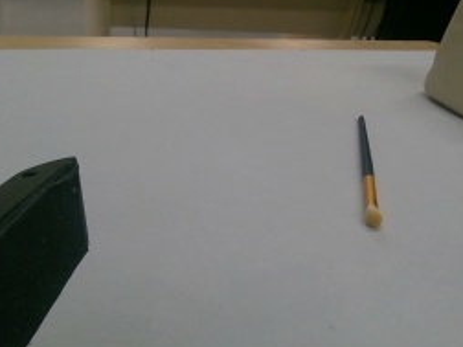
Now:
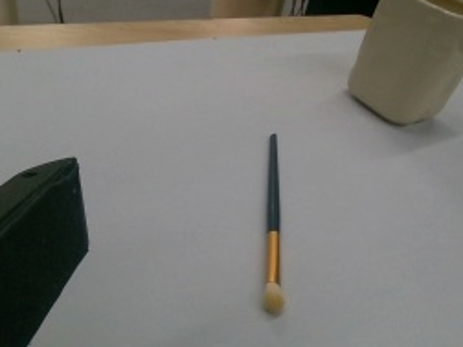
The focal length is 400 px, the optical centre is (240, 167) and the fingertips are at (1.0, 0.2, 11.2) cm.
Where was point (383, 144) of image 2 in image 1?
[458, 136]
